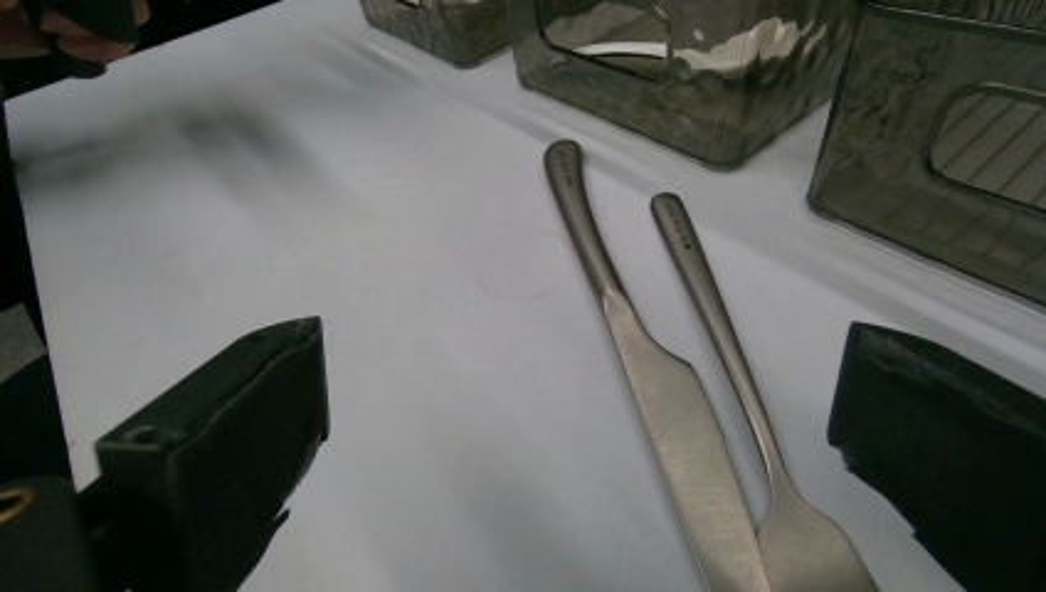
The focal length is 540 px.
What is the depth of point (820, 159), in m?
0.194
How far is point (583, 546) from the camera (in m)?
0.138
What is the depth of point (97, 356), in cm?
21.8
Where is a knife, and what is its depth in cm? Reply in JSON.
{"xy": [677, 413], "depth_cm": 15.8}
